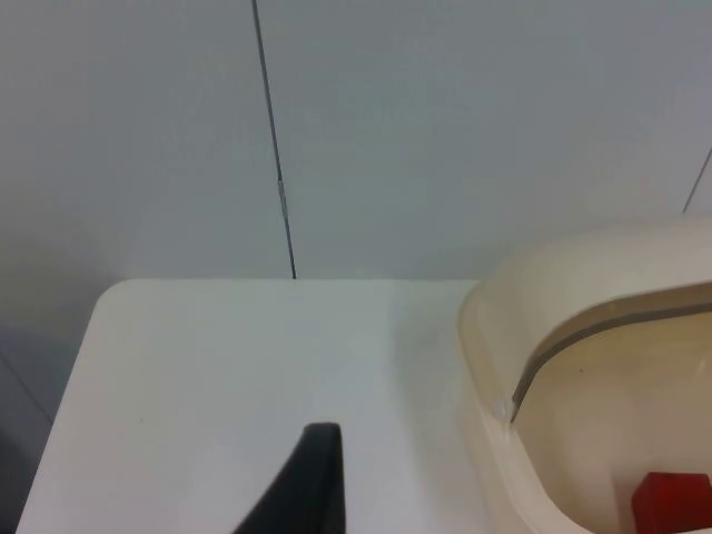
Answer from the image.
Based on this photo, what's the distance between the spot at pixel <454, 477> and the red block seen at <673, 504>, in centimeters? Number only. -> 17.4
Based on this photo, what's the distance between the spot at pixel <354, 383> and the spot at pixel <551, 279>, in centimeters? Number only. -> 26.8
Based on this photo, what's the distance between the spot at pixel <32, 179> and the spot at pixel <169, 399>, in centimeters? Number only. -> 24.8
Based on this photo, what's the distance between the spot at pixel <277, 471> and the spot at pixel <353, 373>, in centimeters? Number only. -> 12.4
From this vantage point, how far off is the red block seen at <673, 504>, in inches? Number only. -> 20.7
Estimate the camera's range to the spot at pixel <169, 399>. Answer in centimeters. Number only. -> 66.2
